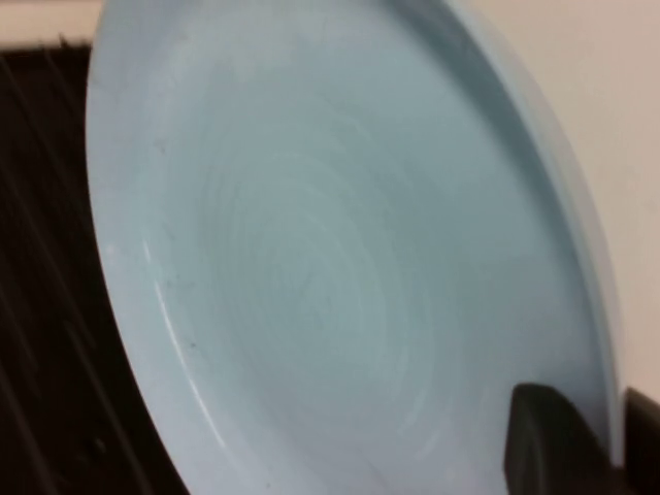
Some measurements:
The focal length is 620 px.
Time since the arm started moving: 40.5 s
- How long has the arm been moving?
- The arm has been moving for 40.5 seconds.
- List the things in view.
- Pale blue plate, dark streaked surface, pale surface, black gripper fingers
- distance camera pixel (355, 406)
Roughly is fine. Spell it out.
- Seven inches.
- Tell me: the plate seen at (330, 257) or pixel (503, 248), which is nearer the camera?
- Pixel (503, 248).
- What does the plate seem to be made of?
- Ceramic or plastic
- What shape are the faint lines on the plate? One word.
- Circles
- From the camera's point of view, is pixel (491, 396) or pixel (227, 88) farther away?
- Pixel (227, 88).
